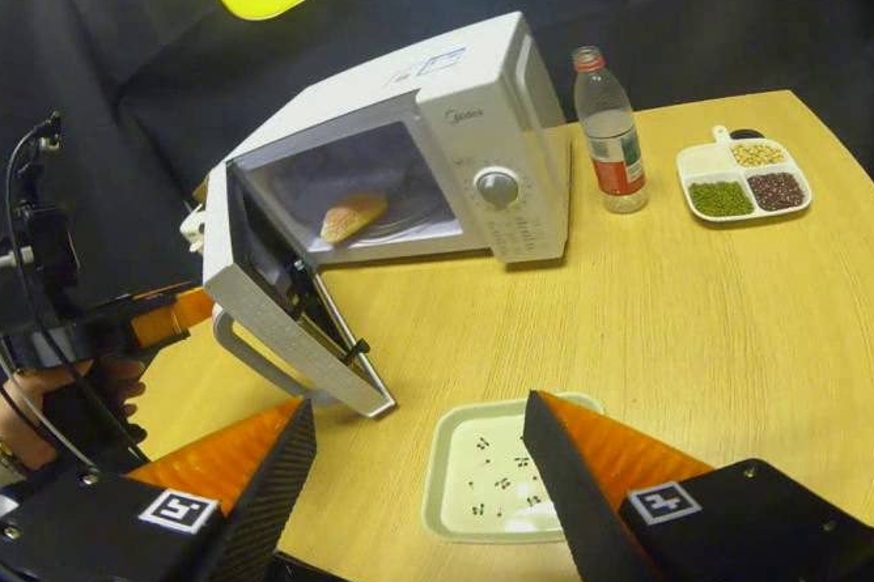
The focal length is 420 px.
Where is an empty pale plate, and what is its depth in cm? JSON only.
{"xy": [488, 470], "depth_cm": 30.1}
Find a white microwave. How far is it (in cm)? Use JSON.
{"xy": [476, 105], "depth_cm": 35.8}
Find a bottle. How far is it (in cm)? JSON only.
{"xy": [611, 130], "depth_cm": 41.0}
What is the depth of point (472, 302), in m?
0.476
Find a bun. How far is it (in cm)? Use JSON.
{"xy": [355, 212], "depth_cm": 60.9}
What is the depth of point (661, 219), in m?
0.445
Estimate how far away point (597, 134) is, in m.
0.424
